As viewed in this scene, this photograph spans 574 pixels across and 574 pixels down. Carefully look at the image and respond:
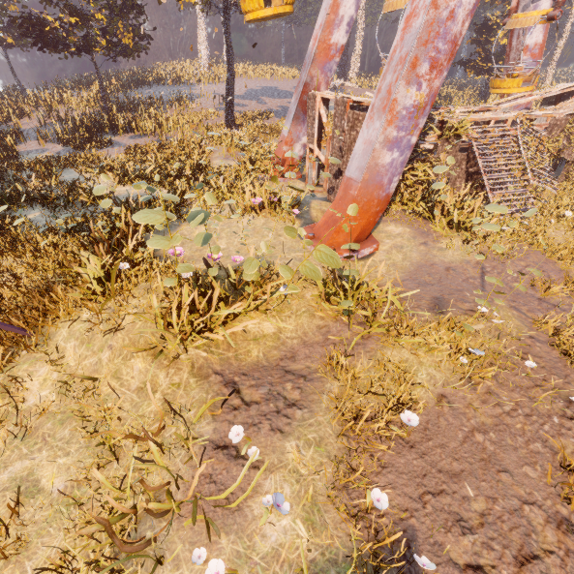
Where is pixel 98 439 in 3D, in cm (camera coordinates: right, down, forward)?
(-309, 250, 499)

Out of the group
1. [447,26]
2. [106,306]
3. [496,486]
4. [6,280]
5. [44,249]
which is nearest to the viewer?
[496,486]

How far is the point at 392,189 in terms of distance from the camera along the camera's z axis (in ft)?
31.4

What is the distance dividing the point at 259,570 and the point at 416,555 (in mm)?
1764

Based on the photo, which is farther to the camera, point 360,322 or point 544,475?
point 360,322

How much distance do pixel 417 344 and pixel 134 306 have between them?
5.89 m

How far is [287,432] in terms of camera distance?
4.74m

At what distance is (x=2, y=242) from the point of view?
10.1 m

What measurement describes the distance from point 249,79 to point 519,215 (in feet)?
149

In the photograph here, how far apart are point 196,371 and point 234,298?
2.05 metres

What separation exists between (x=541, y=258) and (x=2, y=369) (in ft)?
45.8

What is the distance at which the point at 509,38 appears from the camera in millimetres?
16592

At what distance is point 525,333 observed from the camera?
6933 millimetres

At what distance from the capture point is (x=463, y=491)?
4.42m

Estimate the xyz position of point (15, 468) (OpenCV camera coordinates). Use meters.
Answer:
(-4.20, 2.81, 4.67)

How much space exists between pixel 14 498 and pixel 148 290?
406 cm

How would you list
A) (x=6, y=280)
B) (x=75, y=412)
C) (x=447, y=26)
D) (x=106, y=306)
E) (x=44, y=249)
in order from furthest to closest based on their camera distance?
(x=44, y=249) > (x=6, y=280) > (x=447, y=26) > (x=106, y=306) > (x=75, y=412)

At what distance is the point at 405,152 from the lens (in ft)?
29.6

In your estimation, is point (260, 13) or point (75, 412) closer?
point (75, 412)

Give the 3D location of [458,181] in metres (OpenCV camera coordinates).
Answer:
(7.23, -4.47, 13.31)

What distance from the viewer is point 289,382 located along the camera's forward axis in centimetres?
583

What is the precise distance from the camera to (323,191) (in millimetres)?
15078
